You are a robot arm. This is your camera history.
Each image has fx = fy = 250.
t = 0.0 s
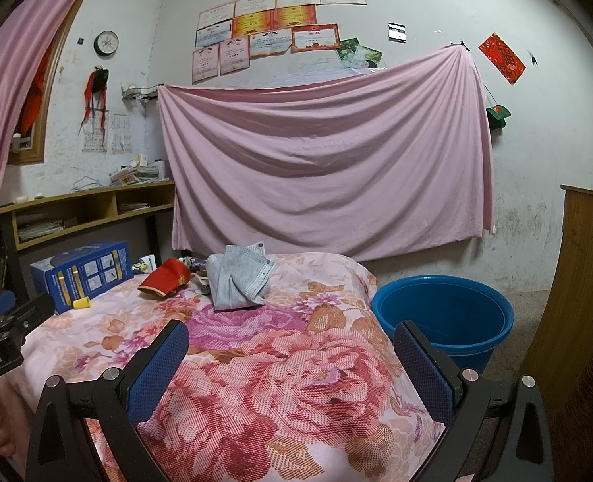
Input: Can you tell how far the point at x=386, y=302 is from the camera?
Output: Looking through the camera, the point at x=386, y=302 is about 437 mm away.
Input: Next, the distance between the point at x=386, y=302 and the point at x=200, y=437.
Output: The direct distance between the point at x=386, y=302 and the point at x=200, y=437 works out to 407 mm.
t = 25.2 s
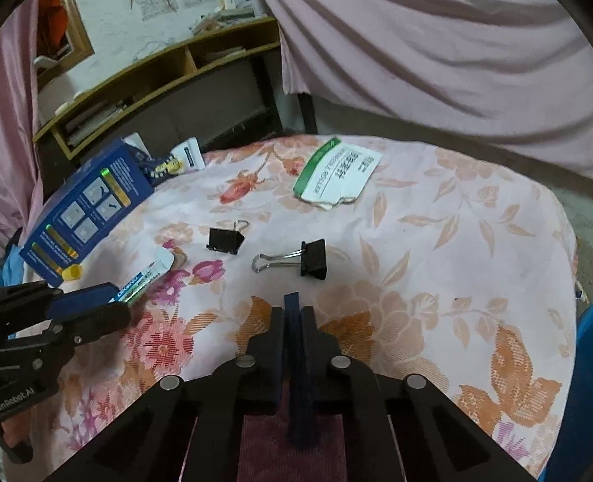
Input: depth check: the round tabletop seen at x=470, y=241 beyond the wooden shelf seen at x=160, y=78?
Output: No.
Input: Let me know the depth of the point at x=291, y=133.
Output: The point at x=291, y=133 appears at a camera distance of 1385 mm.
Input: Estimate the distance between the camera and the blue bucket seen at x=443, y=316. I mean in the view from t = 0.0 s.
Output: The distance between the lens and the blue bucket seen at x=443, y=316 is 452 mm.
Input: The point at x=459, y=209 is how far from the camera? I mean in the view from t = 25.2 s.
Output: From the lens, the point at x=459, y=209 is about 152 mm away.
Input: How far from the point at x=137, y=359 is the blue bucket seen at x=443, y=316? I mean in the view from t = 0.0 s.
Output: Measured point to point, the blue bucket seen at x=443, y=316 and the point at x=137, y=359 are 559 mm apart.
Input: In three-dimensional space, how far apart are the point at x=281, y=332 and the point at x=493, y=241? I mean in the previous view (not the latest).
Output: Going straight from the point at x=281, y=332 to the point at x=493, y=241 covers 1486 mm.
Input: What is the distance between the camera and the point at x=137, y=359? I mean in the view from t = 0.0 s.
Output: The point at x=137, y=359 appears at a camera distance of 68 mm.
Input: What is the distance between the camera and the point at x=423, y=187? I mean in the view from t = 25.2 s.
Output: The point at x=423, y=187 sits 173 mm from the camera.
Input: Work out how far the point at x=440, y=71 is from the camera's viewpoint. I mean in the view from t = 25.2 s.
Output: As far as I can tell, the point at x=440, y=71 is 575 mm from the camera.
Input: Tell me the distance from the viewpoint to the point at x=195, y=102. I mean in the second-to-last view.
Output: The depth of the point at x=195, y=102 is 1190 mm.
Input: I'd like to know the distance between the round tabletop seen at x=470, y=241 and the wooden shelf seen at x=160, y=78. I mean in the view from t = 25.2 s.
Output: The vector from the round tabletop seen at x=470, y=241 to the wooden shelf seen at x=160, y=78 has a length of 1134 mm.
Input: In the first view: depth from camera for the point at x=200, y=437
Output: In camera coordinates, the point at x=200, y=437 has a depth of 101 mm.
